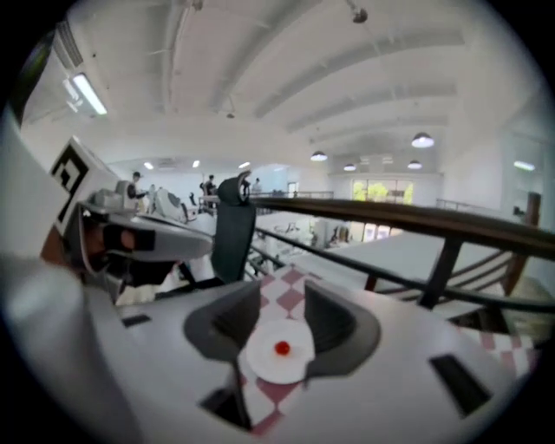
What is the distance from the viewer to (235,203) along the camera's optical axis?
2.049 ft

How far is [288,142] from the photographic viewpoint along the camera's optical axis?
5.043 metres

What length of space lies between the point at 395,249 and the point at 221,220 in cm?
195.1

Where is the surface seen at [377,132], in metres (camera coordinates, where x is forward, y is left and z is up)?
(3.822, -3.796, 3.383)

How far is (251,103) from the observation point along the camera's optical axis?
3.170 metres

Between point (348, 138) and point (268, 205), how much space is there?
235.92 inches

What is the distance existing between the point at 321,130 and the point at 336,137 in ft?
2.247

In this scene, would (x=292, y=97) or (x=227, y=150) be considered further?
(x=227, y=150)

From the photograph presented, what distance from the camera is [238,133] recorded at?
12.785 ft

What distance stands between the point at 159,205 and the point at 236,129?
4.124 meters

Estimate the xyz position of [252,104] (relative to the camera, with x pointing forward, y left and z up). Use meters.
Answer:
(3.237, 0.852, 3.552)

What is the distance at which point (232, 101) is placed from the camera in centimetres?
289.0

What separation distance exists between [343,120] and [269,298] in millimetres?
5539

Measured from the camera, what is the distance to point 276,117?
4.022 meters

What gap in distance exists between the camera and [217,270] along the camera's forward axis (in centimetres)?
74.9

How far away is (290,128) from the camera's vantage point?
188.45 inches

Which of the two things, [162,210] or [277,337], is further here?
[162,210]

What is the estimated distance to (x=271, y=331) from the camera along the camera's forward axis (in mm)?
266

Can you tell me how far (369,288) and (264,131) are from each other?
5.503 m

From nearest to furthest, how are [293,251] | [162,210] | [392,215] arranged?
[392,215] → [162,210] → [293,251]

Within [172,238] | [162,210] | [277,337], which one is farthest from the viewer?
[162,210]

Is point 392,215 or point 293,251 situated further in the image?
point 293,251

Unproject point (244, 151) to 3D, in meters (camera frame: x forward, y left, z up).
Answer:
(4.198, 1.268, 2.376)
